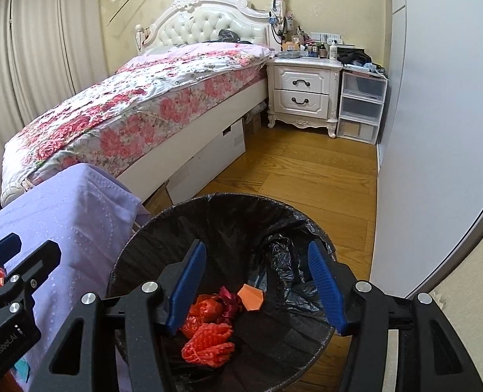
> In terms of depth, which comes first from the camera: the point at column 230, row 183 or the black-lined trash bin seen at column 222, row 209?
The black-lined trash bin seen at column 222, row 209
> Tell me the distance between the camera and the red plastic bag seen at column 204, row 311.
28.6 cm
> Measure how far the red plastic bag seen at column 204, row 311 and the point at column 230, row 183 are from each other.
99.3 cm
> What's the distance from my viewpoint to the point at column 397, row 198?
62.1 cm
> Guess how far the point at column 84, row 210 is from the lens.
24.4 cm
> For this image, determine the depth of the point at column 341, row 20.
119.4 cm
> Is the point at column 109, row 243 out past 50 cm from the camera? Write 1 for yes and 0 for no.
0
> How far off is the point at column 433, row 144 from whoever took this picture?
36.0 cm
